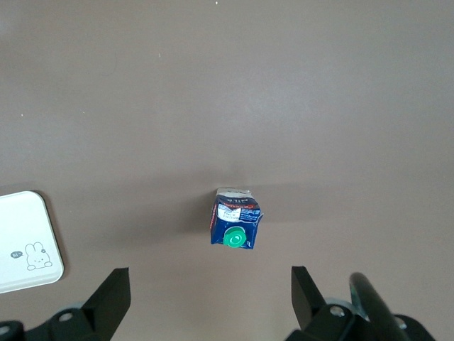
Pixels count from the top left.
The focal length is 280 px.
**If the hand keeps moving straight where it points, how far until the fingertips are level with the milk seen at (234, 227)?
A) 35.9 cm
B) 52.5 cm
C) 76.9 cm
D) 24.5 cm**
D)

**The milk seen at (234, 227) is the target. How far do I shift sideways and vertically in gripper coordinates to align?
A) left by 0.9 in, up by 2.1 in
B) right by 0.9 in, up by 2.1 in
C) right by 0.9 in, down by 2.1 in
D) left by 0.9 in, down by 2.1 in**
C)

